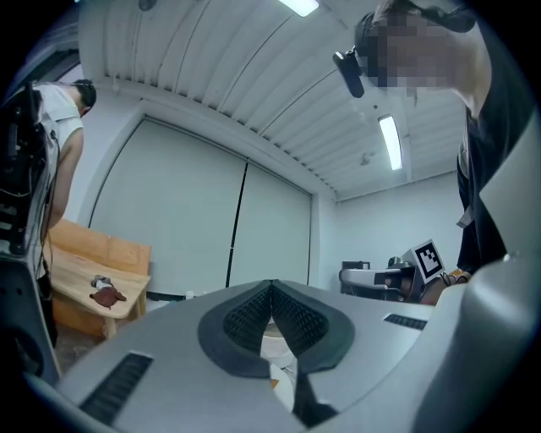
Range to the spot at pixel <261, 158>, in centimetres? About 207.4 centimetres.
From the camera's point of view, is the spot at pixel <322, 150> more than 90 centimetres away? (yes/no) Yes.
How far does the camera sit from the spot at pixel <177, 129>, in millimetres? About 1364 millimetres.
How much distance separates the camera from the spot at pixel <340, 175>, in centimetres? About 266.8 centimetres.
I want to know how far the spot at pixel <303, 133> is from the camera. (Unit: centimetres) About 179.9 centimetres.
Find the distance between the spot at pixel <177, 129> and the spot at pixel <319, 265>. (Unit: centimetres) About 339.0 centimetres.
